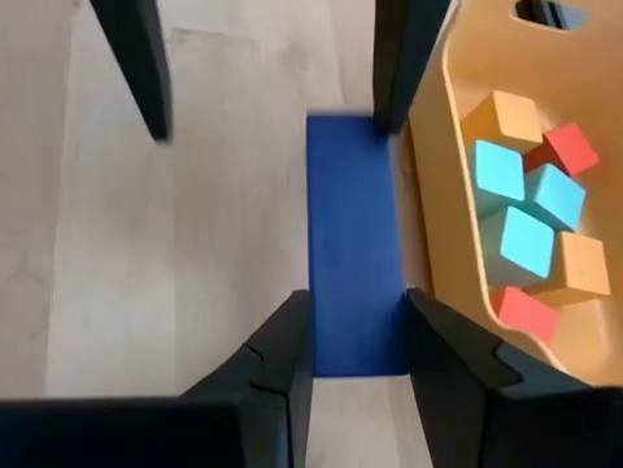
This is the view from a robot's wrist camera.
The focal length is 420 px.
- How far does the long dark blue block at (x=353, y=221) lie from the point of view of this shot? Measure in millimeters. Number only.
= 114
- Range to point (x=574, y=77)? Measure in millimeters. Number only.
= 258
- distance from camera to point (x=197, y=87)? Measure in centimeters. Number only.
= 21.6
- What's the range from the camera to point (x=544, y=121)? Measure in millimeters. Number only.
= 282
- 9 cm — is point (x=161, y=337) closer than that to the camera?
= no
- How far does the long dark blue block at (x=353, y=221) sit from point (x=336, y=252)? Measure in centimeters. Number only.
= 1.0
